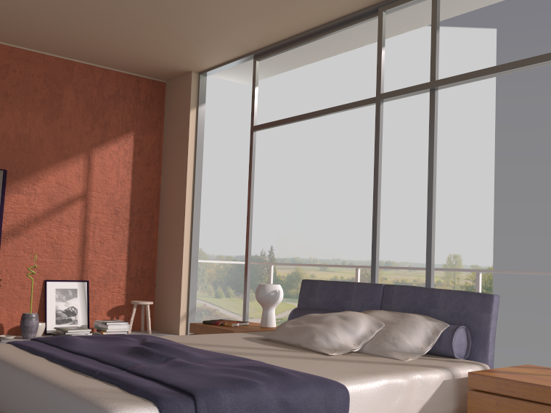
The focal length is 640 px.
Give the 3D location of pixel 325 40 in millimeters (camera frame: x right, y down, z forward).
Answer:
(467, -1544, 6014)

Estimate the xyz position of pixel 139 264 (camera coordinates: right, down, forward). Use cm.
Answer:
(-153, 66, 728)

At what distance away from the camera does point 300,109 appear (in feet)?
79.8

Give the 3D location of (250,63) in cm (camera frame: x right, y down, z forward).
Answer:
(-27, -150, 680)

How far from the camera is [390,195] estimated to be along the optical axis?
23975 millimetres

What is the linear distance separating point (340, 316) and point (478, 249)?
21115mm

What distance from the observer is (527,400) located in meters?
2.93

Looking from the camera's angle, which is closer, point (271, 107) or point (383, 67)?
point (383, 67)

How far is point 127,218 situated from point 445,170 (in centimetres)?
1868

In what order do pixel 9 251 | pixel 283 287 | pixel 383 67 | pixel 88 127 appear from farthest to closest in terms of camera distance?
pixel 283 287
pixel 88 127
pixel 9 251
pixel 383 67

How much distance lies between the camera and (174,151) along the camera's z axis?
7.31 metres

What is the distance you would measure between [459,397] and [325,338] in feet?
2.71

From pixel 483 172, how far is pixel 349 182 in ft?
16.5

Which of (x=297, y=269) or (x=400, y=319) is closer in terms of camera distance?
(x=400, y=319)

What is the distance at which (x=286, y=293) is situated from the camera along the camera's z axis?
23701mm

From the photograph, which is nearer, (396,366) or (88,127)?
(396,366)

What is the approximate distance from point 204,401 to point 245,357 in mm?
1076

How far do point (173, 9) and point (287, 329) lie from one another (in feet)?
9.75

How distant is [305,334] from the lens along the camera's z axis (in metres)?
3.81

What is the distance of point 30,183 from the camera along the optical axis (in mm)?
6575

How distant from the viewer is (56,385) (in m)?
2.52

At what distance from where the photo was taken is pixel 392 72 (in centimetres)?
2441

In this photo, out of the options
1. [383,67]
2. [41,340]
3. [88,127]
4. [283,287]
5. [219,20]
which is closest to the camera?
[41,340]
